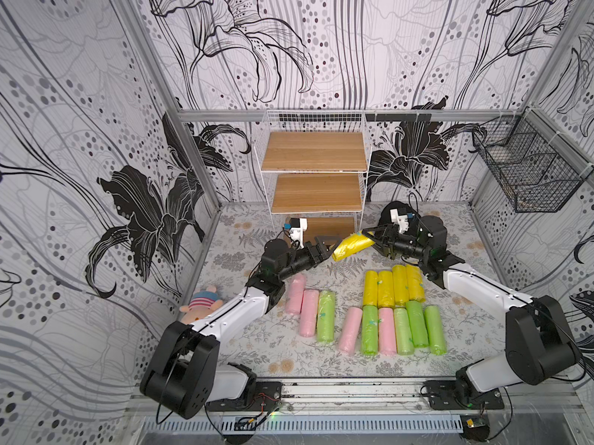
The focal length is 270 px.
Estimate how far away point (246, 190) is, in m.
1.22
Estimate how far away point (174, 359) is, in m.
0.47
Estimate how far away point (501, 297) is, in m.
0.50
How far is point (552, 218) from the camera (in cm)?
84.4
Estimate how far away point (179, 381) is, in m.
0.42
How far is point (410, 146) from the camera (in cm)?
106.7
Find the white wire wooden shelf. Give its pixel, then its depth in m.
(313, 164), 0.758 m
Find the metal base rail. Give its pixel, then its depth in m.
(385, 406), 0.743 m
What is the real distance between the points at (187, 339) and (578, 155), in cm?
100.4
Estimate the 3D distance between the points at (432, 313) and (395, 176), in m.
0.58
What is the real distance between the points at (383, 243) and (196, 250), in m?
0.80
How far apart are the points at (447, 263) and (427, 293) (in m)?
0.35
